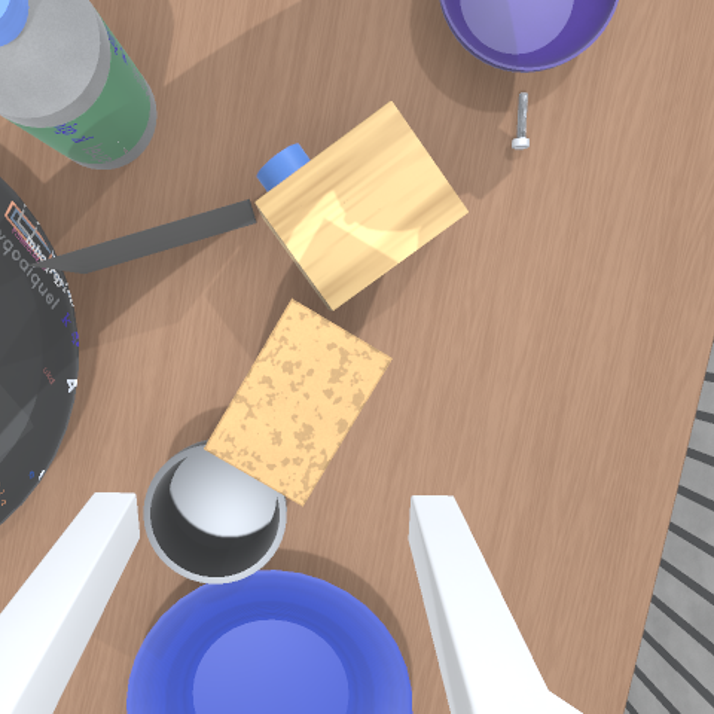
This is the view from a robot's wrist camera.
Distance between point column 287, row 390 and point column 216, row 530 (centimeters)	17.7
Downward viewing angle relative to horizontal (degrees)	83
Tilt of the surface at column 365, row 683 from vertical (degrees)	67
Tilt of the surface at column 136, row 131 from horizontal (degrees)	90
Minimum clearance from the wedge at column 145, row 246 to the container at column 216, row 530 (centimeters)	11.0
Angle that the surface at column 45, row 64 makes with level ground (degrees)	56
